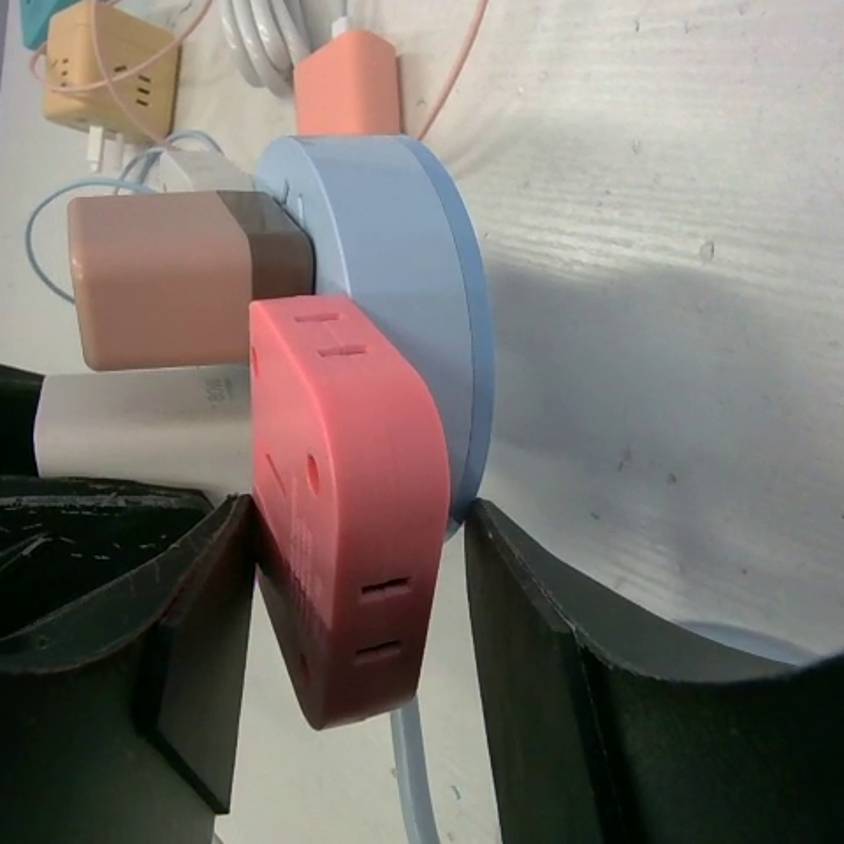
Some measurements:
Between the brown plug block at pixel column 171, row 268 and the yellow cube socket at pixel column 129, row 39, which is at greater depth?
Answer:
the yellow cube socket
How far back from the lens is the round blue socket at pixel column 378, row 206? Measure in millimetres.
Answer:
about 127 millimetres
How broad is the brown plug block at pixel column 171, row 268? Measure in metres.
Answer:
about 0.043 metres
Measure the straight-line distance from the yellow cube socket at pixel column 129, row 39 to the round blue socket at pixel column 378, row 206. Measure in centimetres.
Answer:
about 32.1 centimetres
